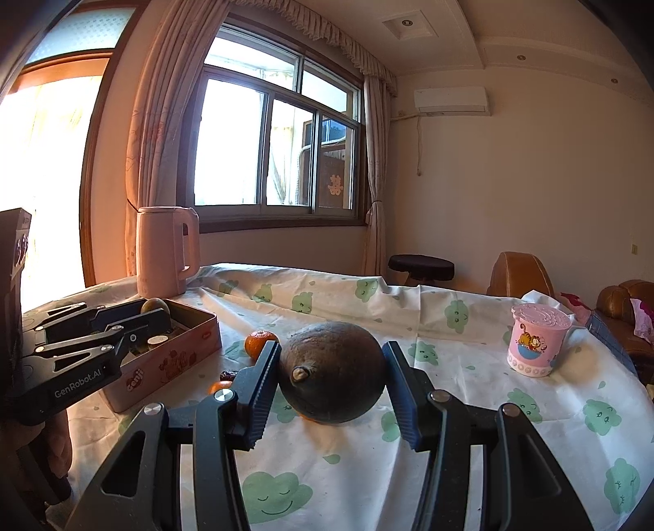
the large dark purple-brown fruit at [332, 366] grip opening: 45 millimeters
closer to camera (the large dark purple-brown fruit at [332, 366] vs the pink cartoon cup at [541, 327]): the large dark purple-brown fruit
